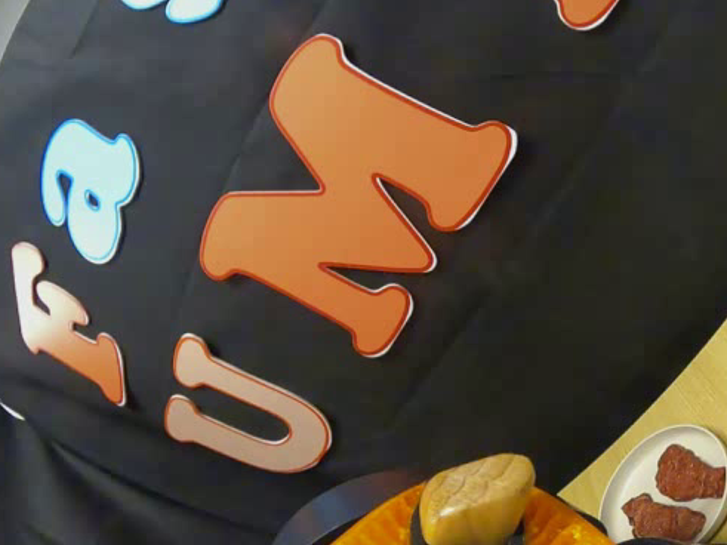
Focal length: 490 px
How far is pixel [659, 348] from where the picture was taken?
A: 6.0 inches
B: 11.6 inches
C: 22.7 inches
C
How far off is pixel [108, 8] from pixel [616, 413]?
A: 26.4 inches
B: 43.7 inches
B
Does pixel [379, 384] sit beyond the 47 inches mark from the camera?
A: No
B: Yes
A
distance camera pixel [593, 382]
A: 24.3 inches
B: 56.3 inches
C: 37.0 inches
A
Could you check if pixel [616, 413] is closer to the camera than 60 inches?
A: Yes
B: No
A
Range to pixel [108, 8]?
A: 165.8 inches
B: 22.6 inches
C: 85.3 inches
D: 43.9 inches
B
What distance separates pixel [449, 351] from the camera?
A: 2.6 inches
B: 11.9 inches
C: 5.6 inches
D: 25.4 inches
D
